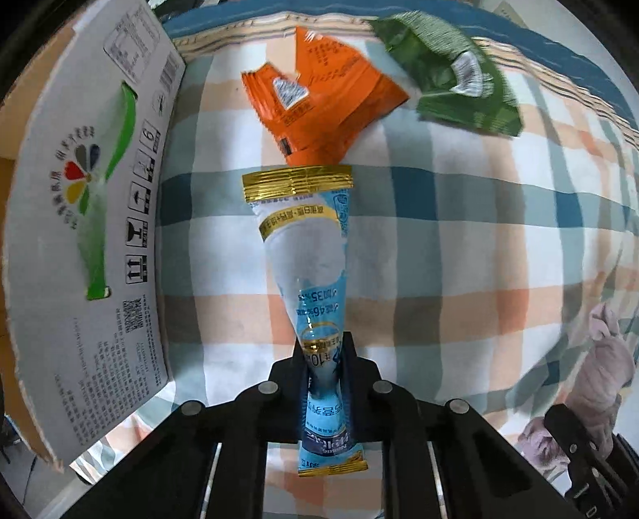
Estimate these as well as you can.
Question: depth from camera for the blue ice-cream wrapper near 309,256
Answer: 8.6 cm.

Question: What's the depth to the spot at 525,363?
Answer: 12.0 cm.

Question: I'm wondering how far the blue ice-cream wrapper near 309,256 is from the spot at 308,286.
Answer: 1.0 cm.

